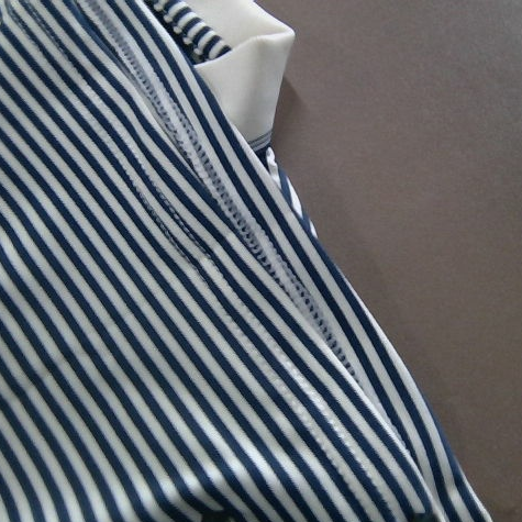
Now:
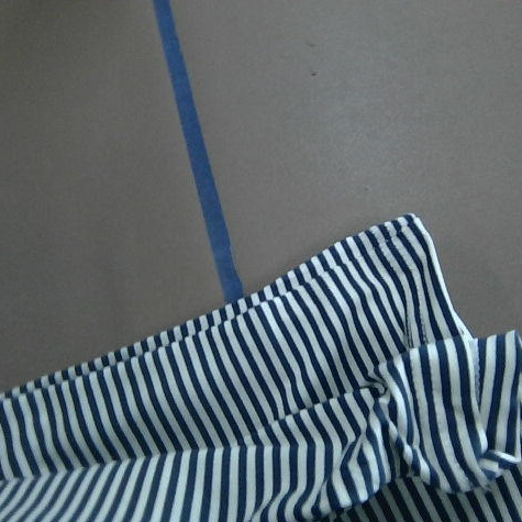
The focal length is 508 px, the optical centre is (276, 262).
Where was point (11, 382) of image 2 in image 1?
out of view
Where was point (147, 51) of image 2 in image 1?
out of view
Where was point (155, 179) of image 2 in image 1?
out of view
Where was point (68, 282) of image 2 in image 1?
out of view
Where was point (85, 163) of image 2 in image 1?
out of view
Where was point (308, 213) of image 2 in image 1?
out of view
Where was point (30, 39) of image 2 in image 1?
out of view
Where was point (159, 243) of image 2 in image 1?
out of view
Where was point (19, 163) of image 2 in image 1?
out of view
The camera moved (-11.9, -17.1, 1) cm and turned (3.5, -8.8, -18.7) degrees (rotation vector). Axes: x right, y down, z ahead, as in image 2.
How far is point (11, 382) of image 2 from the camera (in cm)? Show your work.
In image 1: out of view, so can't triangulate
Estimated depth ≈ 22.9 cm
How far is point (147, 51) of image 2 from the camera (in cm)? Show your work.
In image 1: out of view, so can't triangulate
Estimated depth ≈ 29.5 cm
